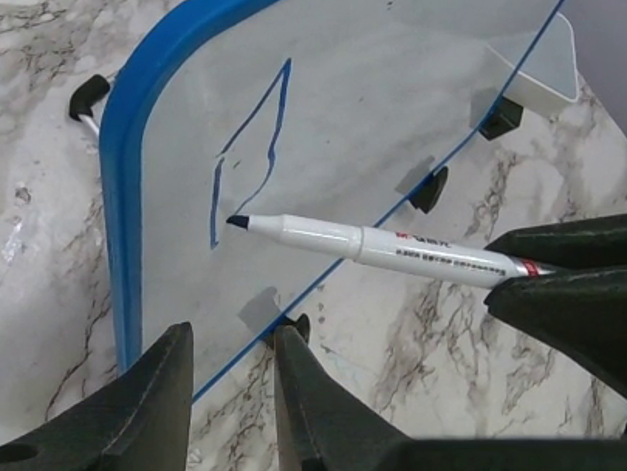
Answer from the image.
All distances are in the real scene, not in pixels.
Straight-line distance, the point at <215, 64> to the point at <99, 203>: 8 inches.
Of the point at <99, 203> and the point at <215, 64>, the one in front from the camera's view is the point at <215, 64>.
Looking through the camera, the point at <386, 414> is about 14 inches away.
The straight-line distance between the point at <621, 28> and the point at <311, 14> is 22 inches.
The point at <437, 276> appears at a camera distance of 6 inches.
